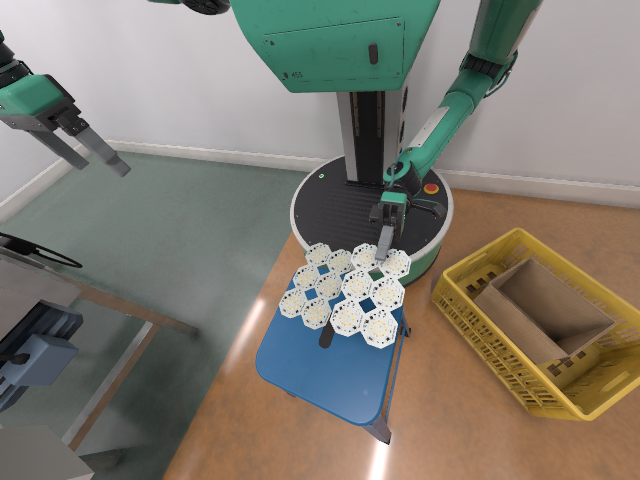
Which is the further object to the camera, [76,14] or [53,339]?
[76,14]

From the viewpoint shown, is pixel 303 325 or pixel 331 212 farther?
pixel 331 212

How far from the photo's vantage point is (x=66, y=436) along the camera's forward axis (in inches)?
26.16

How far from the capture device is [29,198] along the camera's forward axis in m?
1.896

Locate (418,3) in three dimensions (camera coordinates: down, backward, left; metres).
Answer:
(-0.302, -0.302, -0.126)

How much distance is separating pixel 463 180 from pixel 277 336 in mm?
1075

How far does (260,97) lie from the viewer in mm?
1137

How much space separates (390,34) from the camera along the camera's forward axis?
0.338 m

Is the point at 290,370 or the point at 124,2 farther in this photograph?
the point at 124,2

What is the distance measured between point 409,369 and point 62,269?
1.911 m

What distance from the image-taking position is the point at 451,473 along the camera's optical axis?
2.054 feet

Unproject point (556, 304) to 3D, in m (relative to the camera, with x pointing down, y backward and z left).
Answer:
(0.181, -0.662, -0.663)

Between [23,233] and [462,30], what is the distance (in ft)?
9.049

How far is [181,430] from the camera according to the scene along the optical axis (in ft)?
2.640

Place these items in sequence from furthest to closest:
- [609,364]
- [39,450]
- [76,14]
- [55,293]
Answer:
[76,14] → [609,364] → [39,450] → [55,293]

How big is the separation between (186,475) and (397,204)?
3.345 ft

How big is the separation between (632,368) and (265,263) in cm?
114.8

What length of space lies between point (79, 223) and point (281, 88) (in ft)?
5.430

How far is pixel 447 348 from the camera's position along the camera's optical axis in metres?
0.783

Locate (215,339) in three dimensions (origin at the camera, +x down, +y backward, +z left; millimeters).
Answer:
(404, -959, 424)

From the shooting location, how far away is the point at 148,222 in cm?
145.9

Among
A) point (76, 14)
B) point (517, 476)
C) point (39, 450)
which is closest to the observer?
point (39, 450)

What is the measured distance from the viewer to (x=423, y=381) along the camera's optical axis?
2.450 feet
